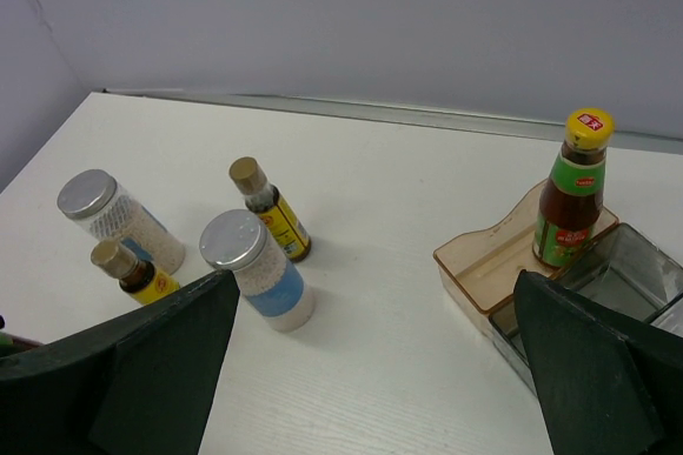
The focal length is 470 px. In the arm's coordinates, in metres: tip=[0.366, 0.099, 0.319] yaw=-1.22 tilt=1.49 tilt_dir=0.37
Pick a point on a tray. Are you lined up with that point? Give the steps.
Tray: at (496, 258)
Where the gripper would land, going straight down: (444, 450)
Error right in the picture ≈ 0.070 m
Error up in the picture ≈ 0.184 m
Picture right, in the arm's axes = (cos(yaw), sin(yaw)) = (cos(-1.22), sin(-1.22)) = (0.344, -0.939)
Picture up, in the arm's axes = (-sin(yaw), cos(yaw)) = (0.939, 0.344)
Move = error right × picture right + error up × picture up = 0.070 × (0.344, -0.939) + 0.184 × (0.939, 0.344) = (0.197, -0.002) m
Goal = tip + move = (0.366, 0.099) + (0.197, -0.002) = (0.563, 0.097) m
Length of the move = √(0.197² + (-0.002)²) = 0.197 m
Lined up (within 0.02 m)? 0.197 ≥ 0.02, so no
